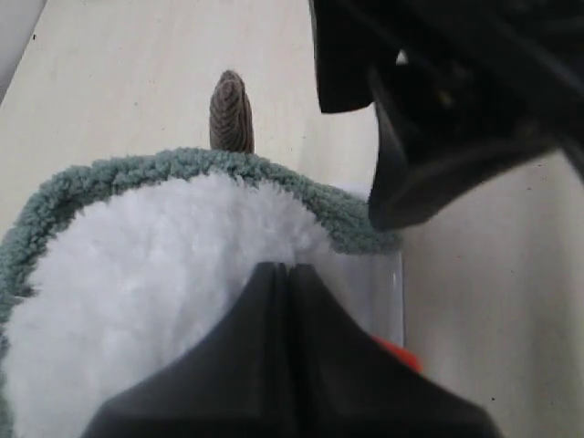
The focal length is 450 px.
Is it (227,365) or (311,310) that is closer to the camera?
(227,365)

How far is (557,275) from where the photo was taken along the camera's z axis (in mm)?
236

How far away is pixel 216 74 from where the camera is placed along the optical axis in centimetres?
37.9

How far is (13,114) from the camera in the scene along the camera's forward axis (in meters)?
0.453

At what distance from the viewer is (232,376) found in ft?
0.213

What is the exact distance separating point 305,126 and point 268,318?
0.253 m

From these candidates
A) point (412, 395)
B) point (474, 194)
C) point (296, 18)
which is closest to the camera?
point (412, 395)

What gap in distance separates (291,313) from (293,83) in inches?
10.80

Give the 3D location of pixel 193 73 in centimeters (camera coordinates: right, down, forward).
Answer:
(-8.3, -10.8, 38.9)

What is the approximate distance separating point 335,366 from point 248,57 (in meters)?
0.340

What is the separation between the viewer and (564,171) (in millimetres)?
255

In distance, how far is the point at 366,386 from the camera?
0.207ft

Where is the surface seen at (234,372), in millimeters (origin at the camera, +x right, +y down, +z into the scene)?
(-8, 25, 66)

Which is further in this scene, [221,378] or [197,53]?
[197,53]

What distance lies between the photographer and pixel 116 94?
1.351 ft

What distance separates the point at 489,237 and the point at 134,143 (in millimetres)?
281

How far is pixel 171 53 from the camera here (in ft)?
1.345

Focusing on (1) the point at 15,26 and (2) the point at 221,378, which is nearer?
(2) the point at 221,378

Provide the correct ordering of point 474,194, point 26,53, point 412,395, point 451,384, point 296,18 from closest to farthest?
point 412,395
point 451,384
point 474,194
point 296,18
point 26,53

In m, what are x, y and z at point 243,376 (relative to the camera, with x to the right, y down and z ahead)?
(-0.007, 0.026, 0.065)

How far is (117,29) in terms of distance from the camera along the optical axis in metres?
0.451

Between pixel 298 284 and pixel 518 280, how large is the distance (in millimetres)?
184

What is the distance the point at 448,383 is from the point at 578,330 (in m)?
0.069
